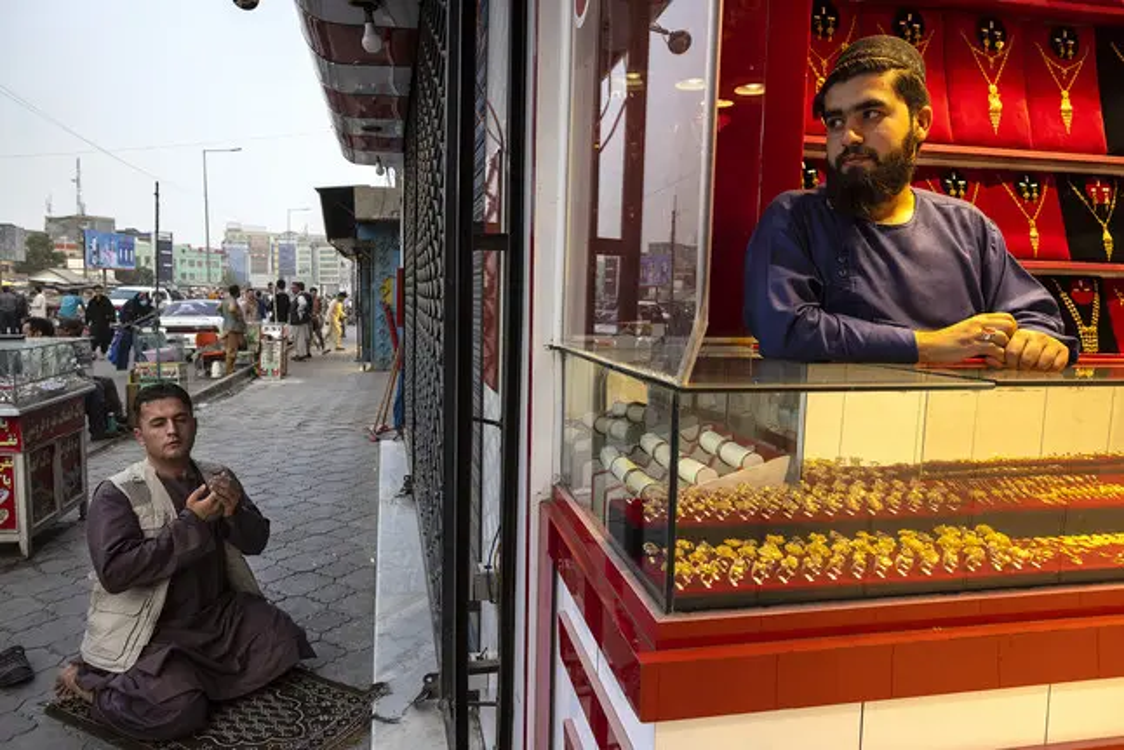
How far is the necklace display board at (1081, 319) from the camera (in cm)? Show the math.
Edge pixels: (1072, 276), (1091, 354)
True span: about 31.0 cm
Span in pixels = sqrt((1091 - 1072)^2 + (354 - 276)^2) = 80 px
Focal length: about 770 px
Depth = focal length * true span / span in pixels = 770 * 31.0 / 80 = 298.4 cm
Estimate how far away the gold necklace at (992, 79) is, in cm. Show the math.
Edge pixels: (963, 32), (996, 133)
True span: about 37.1 cm
Span in pixels = sqrt((996 - 963)^2 + (133 - 32)^2) = 106 px
Depth = focal length * true span / span in pixels = 770 * 37.1 / 106 = 269.5 cm
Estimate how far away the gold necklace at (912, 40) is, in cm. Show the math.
Edge pixels: (879, 33), (924, 58)
True span: about 17.4 cm
Span in pixels = sqrt((924 - 879)^2 + (58 - 33)^2) = 51 px
Depth = focal length * true span / span in pixels = 770 * 17.4 / 51 = 262.7 cm
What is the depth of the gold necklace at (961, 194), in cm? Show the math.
Edge pixels: (928, 188), (979, 189)
True span: about 18.5 cm
Span in pixels = sqrt((979 - 928)^2 + (189 - 188)^2) = 51 px
Depth = focal length * true span / span in pixels = 770 * 18.5 / 51 = 279.3 cm
